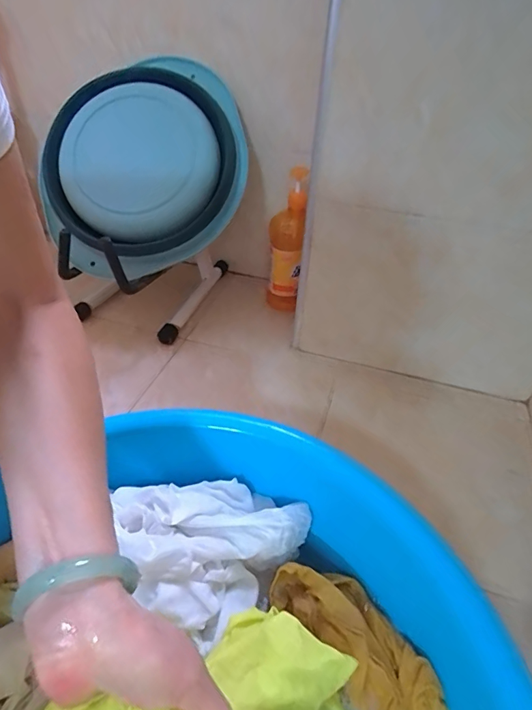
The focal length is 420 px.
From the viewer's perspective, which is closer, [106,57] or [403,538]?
[403,538]

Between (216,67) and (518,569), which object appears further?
(216,67)

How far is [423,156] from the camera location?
21.47 inches

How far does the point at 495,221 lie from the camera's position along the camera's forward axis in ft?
2.106

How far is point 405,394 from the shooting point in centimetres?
72.9

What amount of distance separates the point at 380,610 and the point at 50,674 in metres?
0.277

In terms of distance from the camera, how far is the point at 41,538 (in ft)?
0.786

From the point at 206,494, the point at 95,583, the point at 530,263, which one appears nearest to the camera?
the point at 95,583

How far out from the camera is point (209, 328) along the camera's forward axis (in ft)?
2.785

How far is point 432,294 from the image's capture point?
2.094 feet

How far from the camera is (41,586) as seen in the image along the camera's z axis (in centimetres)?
23.0

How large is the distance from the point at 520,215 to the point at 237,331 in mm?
508

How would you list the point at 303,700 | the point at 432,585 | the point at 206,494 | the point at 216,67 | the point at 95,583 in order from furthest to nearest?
1. the point at 216,67
2. the point at 206,494
3. the point at 432,585
4. the point at 303,700
5. the point at 95,583

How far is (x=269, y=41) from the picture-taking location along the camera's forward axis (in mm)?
682

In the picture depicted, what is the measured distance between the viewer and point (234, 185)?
2.332 feet

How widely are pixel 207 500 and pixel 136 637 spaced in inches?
7.12

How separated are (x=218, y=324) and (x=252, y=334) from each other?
0.077 meters

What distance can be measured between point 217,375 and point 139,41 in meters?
0.636

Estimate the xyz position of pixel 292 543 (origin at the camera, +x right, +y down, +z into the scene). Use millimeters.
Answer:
(25, 174, 385)

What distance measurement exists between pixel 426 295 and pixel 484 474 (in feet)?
0.899

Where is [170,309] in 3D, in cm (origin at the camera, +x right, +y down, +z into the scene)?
(-19.9, -9.4, 86.4)

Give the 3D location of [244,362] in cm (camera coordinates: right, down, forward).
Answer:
(-3.9, 1.3, 75.7)

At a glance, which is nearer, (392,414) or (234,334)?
(392,414)
